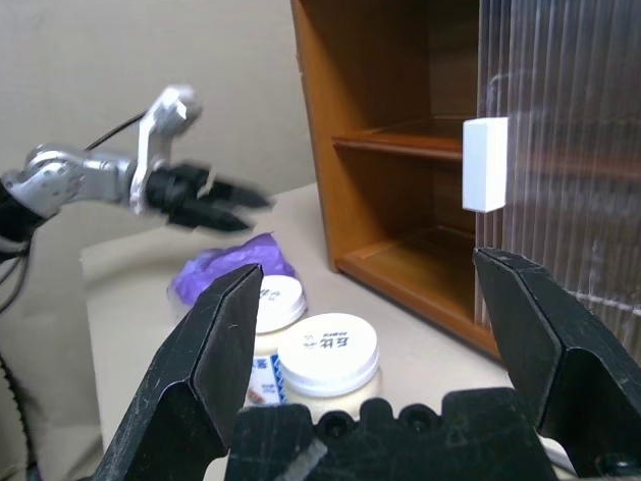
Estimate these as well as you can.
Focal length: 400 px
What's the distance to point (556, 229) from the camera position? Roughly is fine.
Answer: 25 centimetres
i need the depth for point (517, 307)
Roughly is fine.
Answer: 8 centimetres
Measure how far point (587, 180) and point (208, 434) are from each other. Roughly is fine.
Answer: 24 centimetres
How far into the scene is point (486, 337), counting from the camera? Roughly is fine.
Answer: 31 centimetres
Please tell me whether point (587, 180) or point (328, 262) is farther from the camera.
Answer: point (328, 262)
